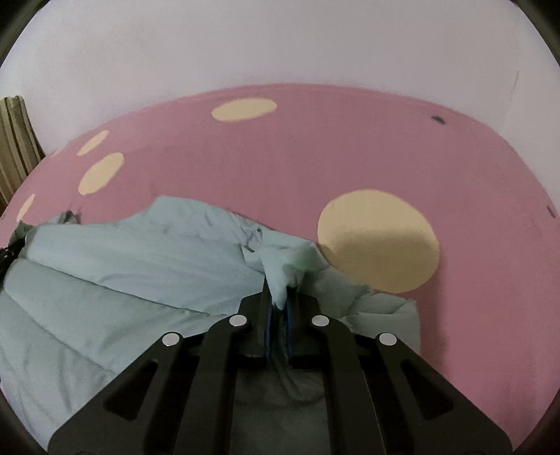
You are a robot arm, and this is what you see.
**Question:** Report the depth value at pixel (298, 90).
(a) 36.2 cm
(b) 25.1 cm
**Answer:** (a) 36.2 cm

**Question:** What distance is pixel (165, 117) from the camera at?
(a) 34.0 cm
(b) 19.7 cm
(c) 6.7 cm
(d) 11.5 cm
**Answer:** (a) 34.0 cm

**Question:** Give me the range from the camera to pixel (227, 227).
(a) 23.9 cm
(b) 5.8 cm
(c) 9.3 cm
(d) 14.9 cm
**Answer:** (d) 14.9 cm

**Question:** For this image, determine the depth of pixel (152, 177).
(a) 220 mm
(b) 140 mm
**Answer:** (a) 220 mm

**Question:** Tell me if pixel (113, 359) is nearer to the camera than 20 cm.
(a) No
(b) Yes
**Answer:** (b) Yes

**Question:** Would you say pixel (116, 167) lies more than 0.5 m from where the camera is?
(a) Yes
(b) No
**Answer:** (b) No

